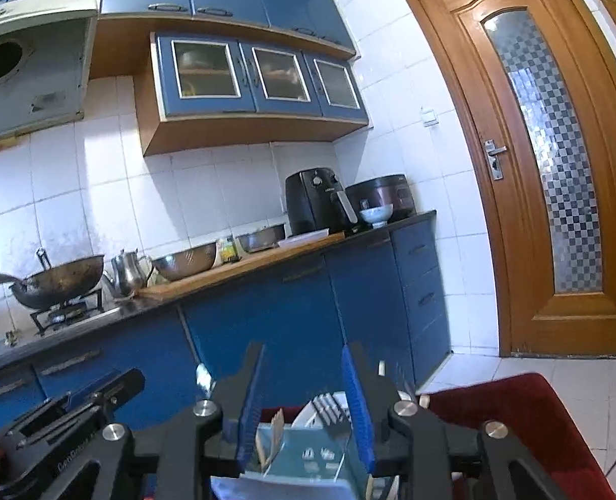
[request] For this image, determine the depth of the spot at (313, 235). No need to be exact.
[reply] Approx. 3 ft
[request] How far back from the spot at (290, 85) is the spot at (340, 163) along the optical axis? No need to be exact.
[reply] Approx. 2 ft
[request] Tell me how far into the scene the spot at (474, 370) sits, measured from the camera. No need to be exact.
[reply] Approx. 4 ft
[request] Camera-to-spot at (229, 190) range? No need to be exact.
[reply] Approx. 4 ft
[request] Checking: how far is the spot at (474, 370) from the spot at (340, 163)? No need to be exact.
[reply] Approx. 5 ft
